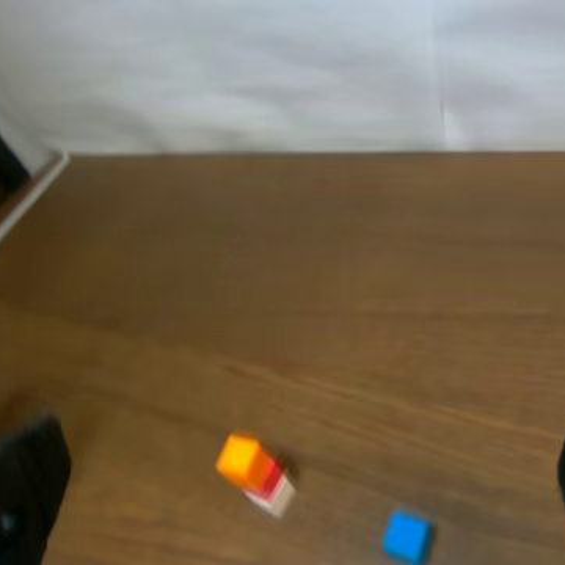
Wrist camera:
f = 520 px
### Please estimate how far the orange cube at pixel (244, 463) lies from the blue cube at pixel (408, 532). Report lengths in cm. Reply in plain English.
The vector from the orange cube at pixel (244, 463) to the blue cube at pixel (408, 532) has a length of 12.6 cm.

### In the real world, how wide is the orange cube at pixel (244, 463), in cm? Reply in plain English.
The physical width of the orange cube at pixel (244, 463) comes out to 3.8 cm.

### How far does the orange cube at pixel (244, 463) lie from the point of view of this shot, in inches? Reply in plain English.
The orange cube at pixel (244, 463) has a depth from the camera of 14.7 in.

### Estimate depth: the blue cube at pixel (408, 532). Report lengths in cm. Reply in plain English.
The distance between the lens and the blue cube at pixel (408, 532) is 35.7 cm.

